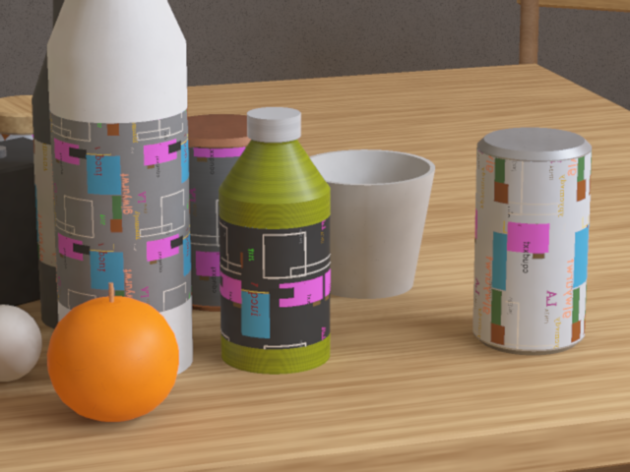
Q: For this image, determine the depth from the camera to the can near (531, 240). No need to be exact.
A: About 113 centimetres.
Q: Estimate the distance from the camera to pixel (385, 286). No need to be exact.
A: It's roughly 126 centimetres from the lens.
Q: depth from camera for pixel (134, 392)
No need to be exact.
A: Depth: 103 centimetres.
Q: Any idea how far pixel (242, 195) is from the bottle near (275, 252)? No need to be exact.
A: Just about 4 centimetres.
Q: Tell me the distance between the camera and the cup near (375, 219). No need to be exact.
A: I'd estimate 123 centimetres.
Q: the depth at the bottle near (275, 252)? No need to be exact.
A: It's about 111 centimetres away.
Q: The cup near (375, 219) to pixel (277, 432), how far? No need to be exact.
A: I get 22 centimetres.
